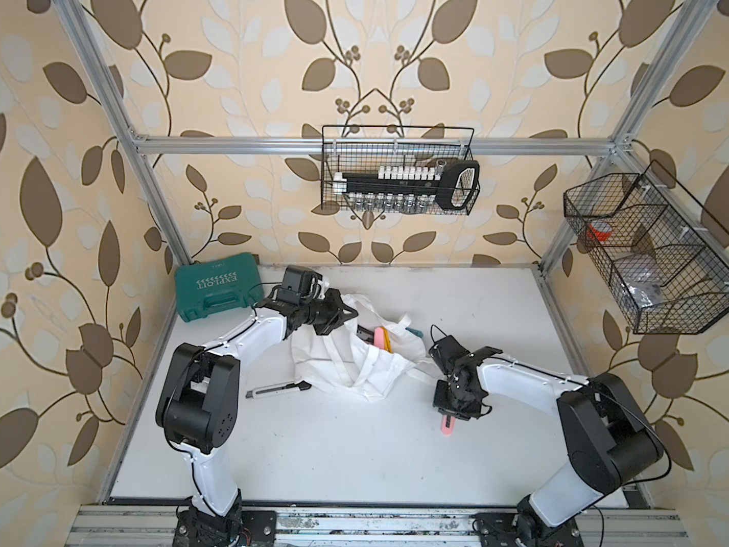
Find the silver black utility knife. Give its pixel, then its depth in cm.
(283, 386), 95.5 cm
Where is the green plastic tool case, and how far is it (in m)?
(232, 282), 1.122 m
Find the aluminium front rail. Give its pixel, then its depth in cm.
(614, 534), 76.3 cm
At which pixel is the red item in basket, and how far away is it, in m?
(600, 229), 0.887 m
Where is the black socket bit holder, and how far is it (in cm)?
(386, 189), 87.0 cm
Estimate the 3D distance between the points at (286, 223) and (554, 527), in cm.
95.9
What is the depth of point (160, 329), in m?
1.131
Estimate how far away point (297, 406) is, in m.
0.937
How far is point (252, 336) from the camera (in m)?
0.597
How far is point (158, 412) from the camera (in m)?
0.509
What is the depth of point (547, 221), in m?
1.127
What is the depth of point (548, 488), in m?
0.602
